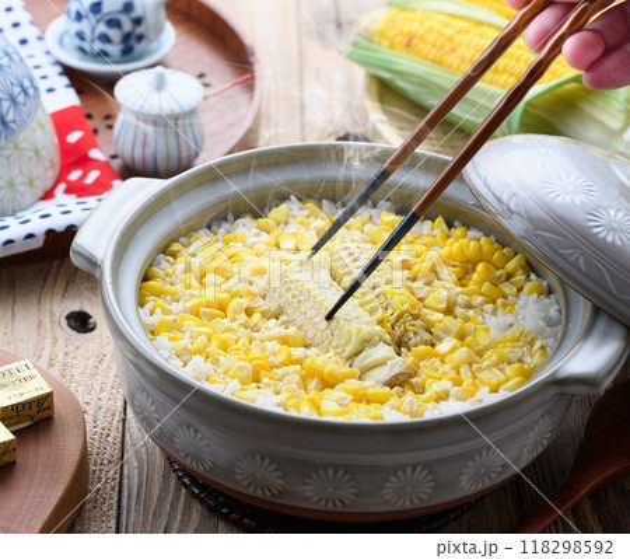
**Question:** How far is the small ceramic jar located at (158, 121) from where the picture was taken? Measure in mm.
**Answer:** Around 843 mm.

**Question:** How far is the ceramic pot handle located at (107, 223) from where the picture was taken? Measure in mm.
**Answer:** Around 685 mm.

**Question:** How far is the corn cob located at (455, 44) from where the picture was taken? Measure in mm.
**Answer:** Around 901 mm.

**Question:** How far is point (24, 276) from where the picture was taken? Measure in mm.
**Answer:** Around 801 mm.

